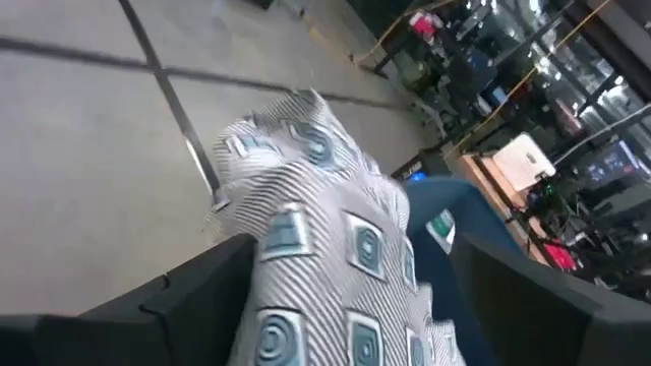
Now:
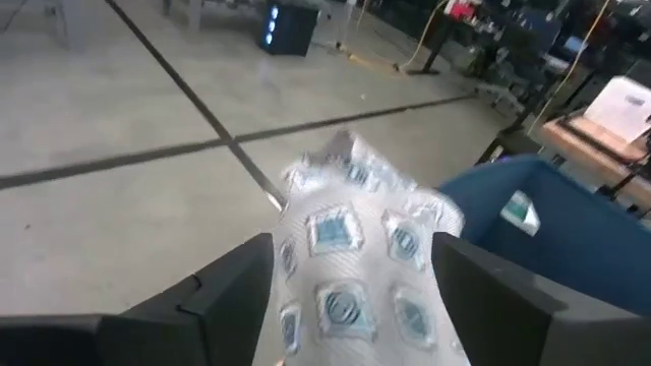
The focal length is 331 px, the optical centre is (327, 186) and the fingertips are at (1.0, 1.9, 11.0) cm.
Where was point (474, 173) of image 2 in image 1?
[419, 184]
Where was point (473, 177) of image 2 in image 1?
[418, 187]
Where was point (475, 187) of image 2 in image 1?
[418, 197]
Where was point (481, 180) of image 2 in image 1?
[423, 192]
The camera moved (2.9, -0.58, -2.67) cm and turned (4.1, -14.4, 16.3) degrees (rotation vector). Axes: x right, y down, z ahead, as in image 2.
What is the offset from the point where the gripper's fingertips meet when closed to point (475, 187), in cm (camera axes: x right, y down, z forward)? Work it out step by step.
In image 1: (418, 197)
Lens distortion: small
Without the rotation = (418, 197) rotated by (-4.1, 14.4, -16.3) degrees = (518, 181)
Shift in x = 518 − 475 = 43 px
Pixels from centre = 518 − 327 = 191 px
Depth = (focal length × move right − pixels from centre × move ahead) ÷ shift = (331 × 2.9 − 191 × (-2.67)) ÷ 43 = (959.9 − (-509.97)) ÷ 43 = 1469.87 ÷ 43 = 34.2 cm
Right of the camera = (x − centre x) × depth ÷ focal length = (475 − 327) × 34.2 ÷ 331 = 15.3 cm
Down from the camera = (y − centre y) × depth ÷ focal length = (187 − 186) × 34.2 ÷ 331 = 0.1 cm
Offset = (right, down, depth) − fingertips = (15.3, 0.1, 34.2) − (1.0, 1.9, 11.0) = (14.3, -1.8, 23.2) cm
Is that point where the fingertips would close? no
